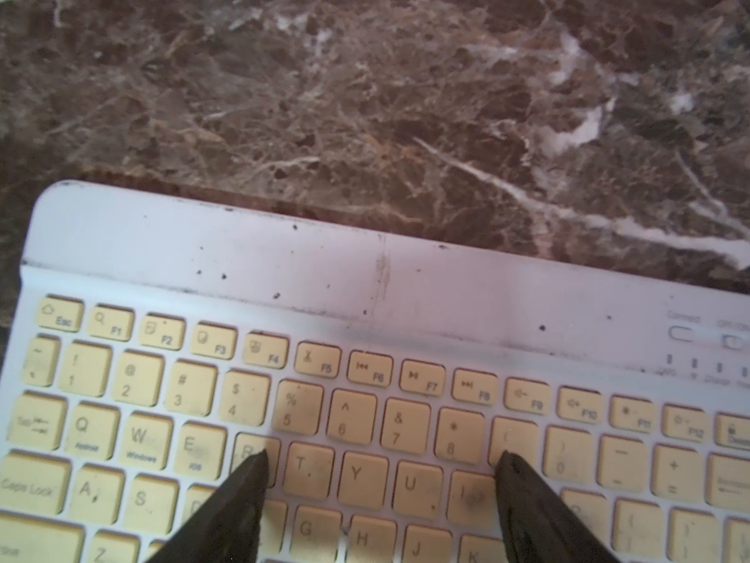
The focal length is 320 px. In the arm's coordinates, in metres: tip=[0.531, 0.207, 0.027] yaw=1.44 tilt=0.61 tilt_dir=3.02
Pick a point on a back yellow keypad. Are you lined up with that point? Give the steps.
Back yellow keypad: at (372, 293)
Where the gripper would land if lowered vertically: (381, 469)
Error right in the image ≈ -0.002 m
Error up in the image ≈ 0.049 m
Image right, in the arm's axes = (cos(yaw), sin(yaw)) = (cos(1.44), sin(1.44)) = (0.130, 0.991)
Image up, in the arm's axes = (-sin(yaw), cos(yaw)) = (-0.991, 0.130)
Move = error right × image right + error up × image up = -0.002 × (0.130, 0.991) + 0.049 × (-0.991, 0.130) = (-0.049, 0.004) m
New position = tip + move = (0.531, 0.207) + (-0.049, 0.004) = (0.482, 0.211) m
Length of the move = √((-0.049)² + 0.004²) = 0.049 m
Lined up (within 0.02 m)? 0.049 ≥ 0.02, so no
